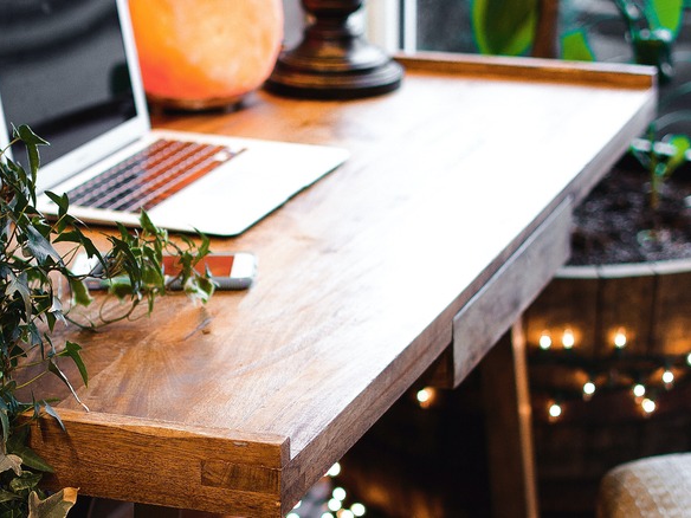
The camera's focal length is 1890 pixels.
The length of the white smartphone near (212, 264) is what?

It's 0.16m long.

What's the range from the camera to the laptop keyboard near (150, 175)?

That's 1.86m.

